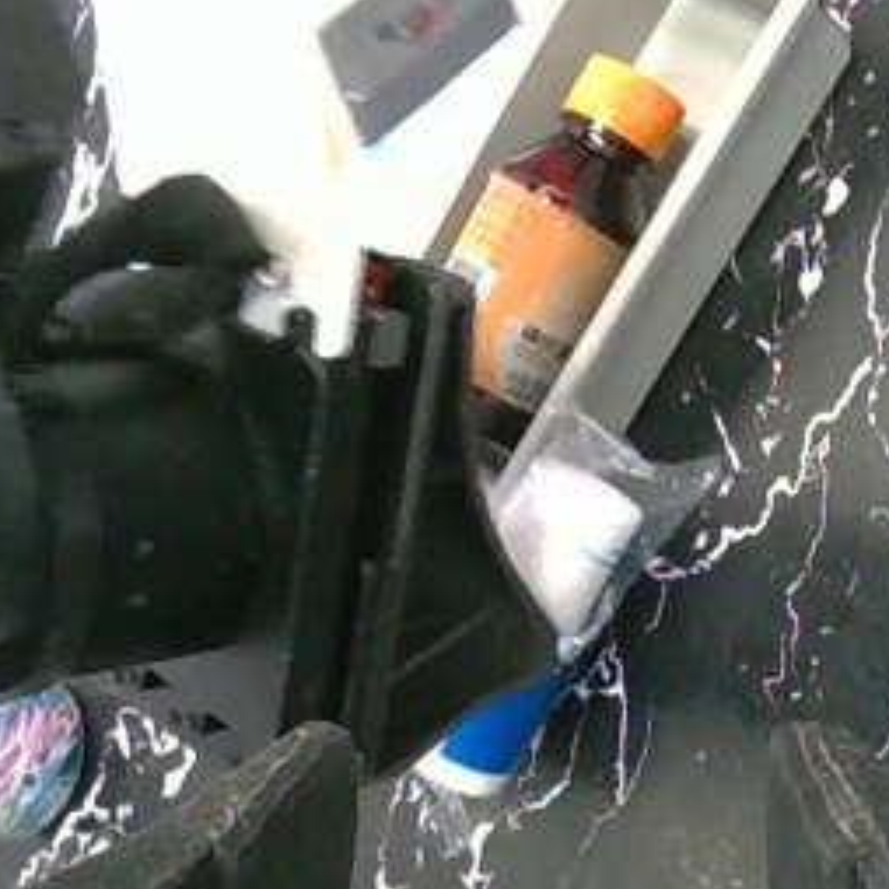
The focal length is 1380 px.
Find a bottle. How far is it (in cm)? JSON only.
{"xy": [565, 211], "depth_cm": 33.9}
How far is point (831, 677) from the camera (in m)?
0.32
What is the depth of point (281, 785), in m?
0.12
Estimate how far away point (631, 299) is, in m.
0.33
